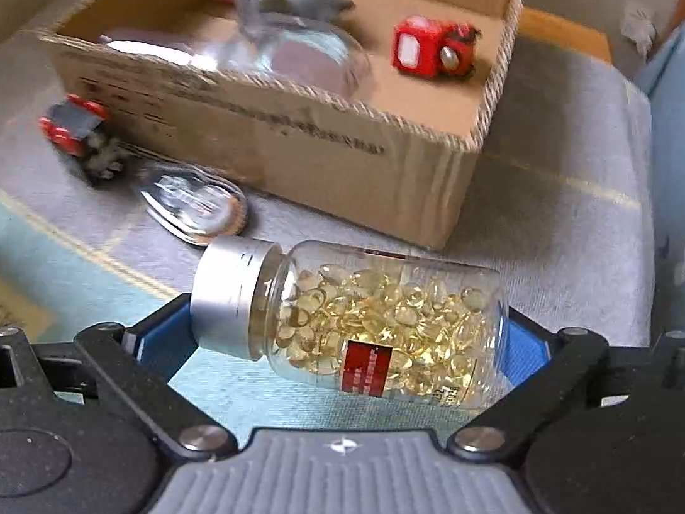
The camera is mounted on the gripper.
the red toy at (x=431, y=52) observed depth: 28 centimeters
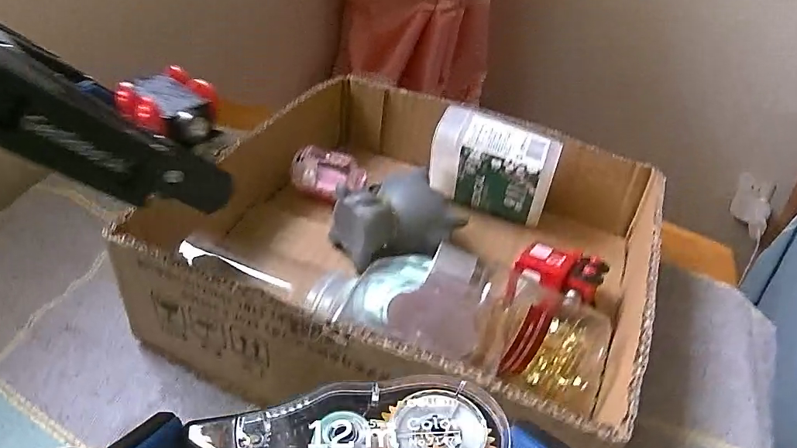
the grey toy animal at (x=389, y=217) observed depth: 32 centimeters
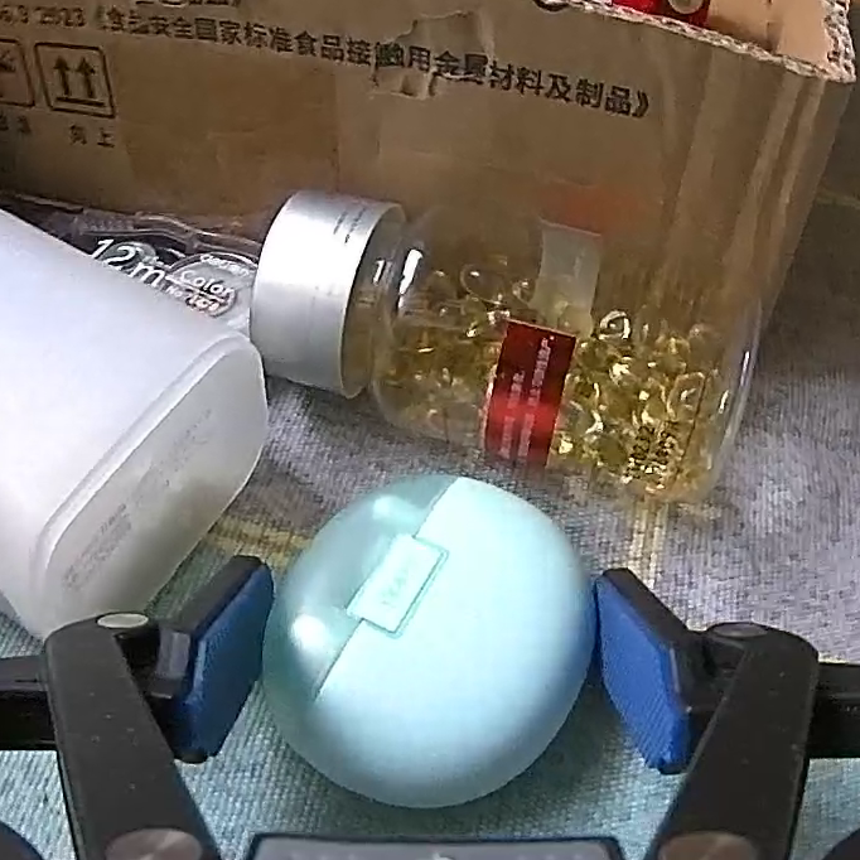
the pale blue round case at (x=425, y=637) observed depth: 13 centimeters
